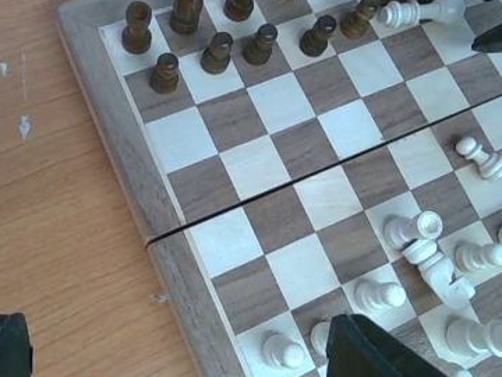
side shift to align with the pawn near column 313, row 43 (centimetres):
7 to the right
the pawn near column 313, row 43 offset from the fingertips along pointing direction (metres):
0.23
